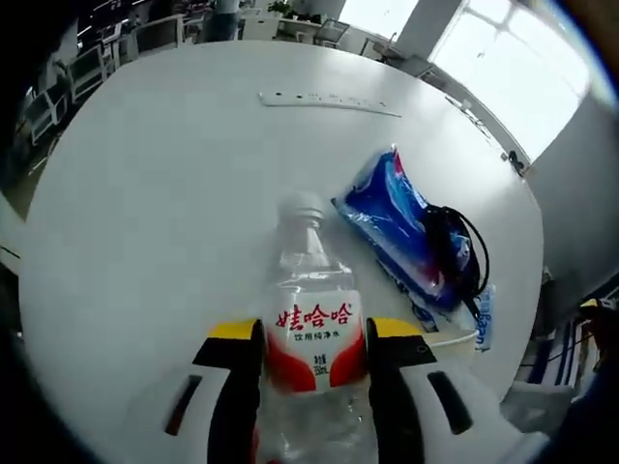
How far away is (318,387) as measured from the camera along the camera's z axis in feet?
0.24

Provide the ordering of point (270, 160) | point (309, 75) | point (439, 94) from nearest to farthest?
point (270, 160) → point (309, 75) → point (439, 94)

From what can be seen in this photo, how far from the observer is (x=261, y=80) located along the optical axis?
285 mm

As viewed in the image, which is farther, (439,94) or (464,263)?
(439,94)

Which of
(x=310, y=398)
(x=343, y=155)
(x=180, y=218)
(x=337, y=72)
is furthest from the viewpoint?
(x=337, y=72)

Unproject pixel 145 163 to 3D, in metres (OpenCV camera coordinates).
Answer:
(-0.177, -0.070, 0.150)

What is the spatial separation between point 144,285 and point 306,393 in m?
0.13

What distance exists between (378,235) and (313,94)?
284mm

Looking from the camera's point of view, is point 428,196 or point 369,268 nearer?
point 369,268

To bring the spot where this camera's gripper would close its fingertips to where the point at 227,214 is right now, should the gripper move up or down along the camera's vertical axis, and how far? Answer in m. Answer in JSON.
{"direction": "up", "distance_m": 0.064}

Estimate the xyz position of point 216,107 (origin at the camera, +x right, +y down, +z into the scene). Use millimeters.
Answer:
(-134, -167, 217)

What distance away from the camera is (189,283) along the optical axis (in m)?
0.12

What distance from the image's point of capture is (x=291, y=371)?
75 mm

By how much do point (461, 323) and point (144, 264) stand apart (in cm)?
28.6

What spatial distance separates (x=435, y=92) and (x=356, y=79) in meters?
0.86

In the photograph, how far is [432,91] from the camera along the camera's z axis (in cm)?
82.3

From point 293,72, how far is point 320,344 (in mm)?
465

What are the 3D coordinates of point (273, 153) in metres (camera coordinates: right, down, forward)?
(-0.043, -0.081, 0.198)

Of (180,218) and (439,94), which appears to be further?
(439,94)

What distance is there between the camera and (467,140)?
0.50m

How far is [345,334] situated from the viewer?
0.268 feet

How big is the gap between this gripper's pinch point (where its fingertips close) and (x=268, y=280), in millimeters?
37

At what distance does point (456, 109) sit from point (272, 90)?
3.678 ft

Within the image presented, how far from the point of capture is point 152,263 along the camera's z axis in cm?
11.6

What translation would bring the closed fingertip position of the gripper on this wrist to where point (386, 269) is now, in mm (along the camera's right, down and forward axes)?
(60, -20, 32)

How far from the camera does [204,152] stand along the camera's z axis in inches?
6.94

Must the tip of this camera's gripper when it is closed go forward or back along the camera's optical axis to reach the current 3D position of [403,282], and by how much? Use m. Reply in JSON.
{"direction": "forward", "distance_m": 0.028}
